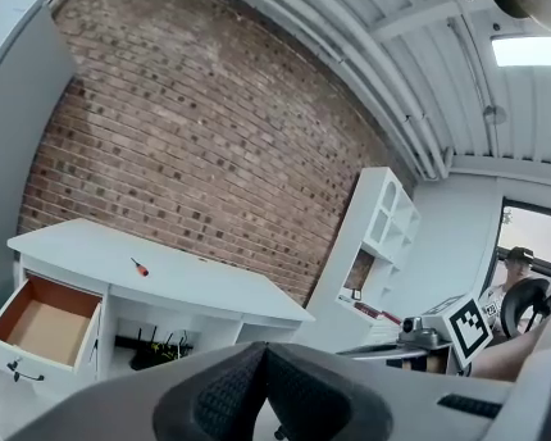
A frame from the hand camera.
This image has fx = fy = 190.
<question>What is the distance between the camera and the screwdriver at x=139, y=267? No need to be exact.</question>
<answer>~23 in</answer>
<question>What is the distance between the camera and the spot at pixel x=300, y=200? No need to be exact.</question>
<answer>~59 in</answer>
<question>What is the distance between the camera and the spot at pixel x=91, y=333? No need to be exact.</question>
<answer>~15 in</answer>
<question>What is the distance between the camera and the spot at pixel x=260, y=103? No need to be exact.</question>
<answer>~49 in</answer>
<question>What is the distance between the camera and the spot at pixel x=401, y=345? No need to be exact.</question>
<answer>~8 in</answer>
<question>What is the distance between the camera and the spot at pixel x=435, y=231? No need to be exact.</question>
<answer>~77 in</answer>
